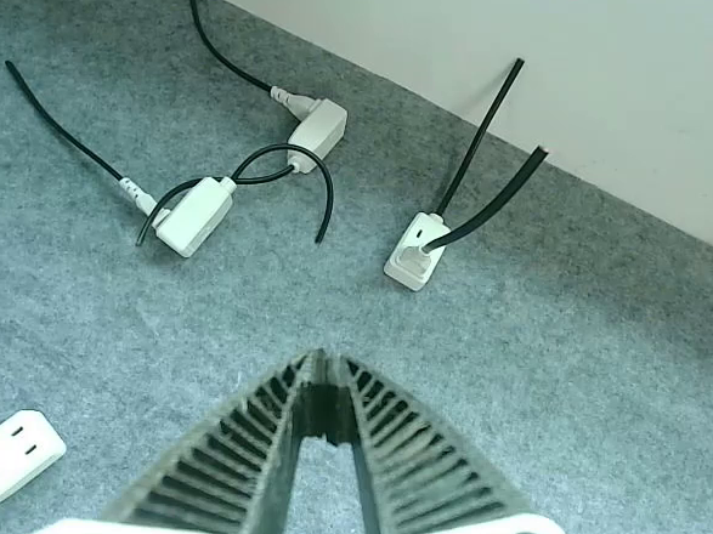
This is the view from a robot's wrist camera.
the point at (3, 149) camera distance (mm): 376
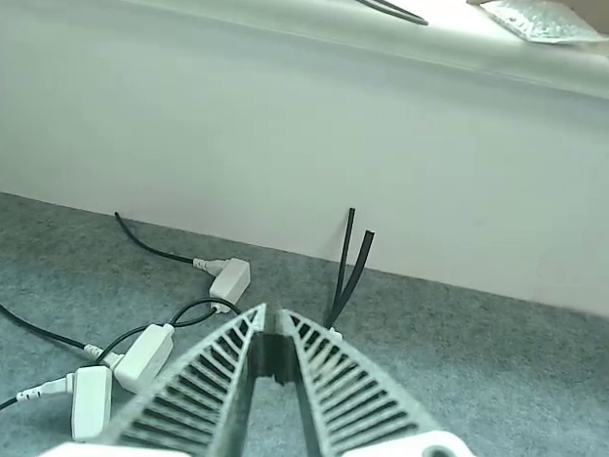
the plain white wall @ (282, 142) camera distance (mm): 407
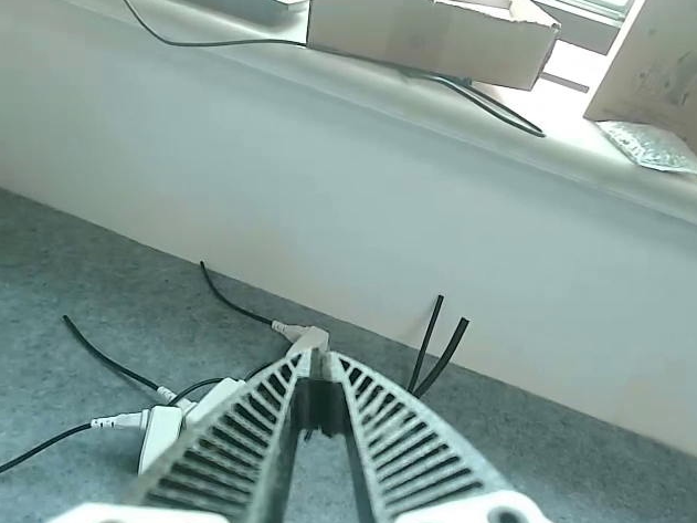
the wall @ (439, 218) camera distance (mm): 447
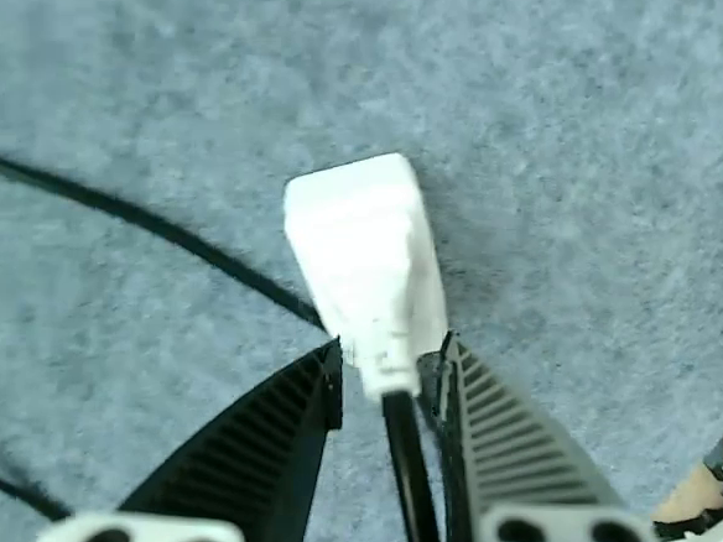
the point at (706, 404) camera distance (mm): 190
